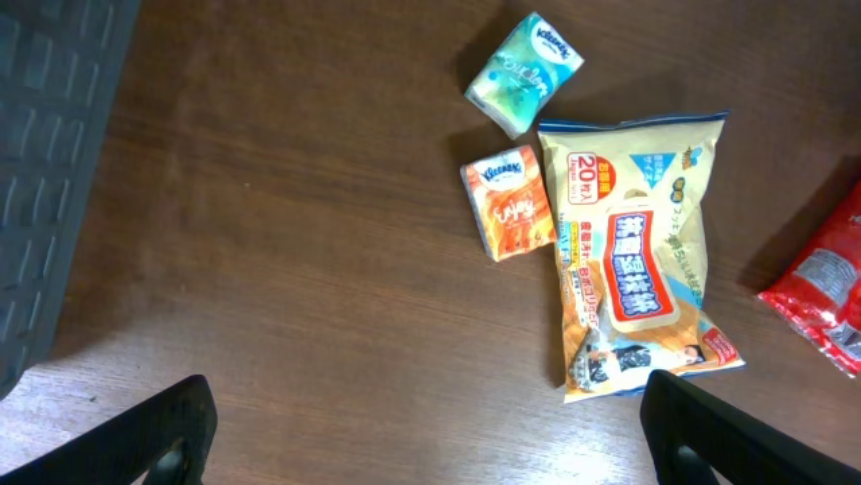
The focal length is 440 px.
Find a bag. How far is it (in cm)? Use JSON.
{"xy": [814, 295], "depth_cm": 35.0}
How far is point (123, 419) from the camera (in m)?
0.072
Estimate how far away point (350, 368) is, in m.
0.342
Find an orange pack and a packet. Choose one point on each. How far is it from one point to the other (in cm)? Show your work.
Orange pack: pixel (503, 182), depth ≈ 31.1 cm
Packet: pixel (533, 62), depth ≈ 30.8 cm
Difference in the image plane ≈ 8.7 cm
Depth difference = 31.1 - 30.8 = 0.3 cm
Straight-line distance = √(difference in the image plane² + depth difference²) = √(8.7² + 0.3²) = 8.7 cm
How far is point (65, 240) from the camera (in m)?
0.296
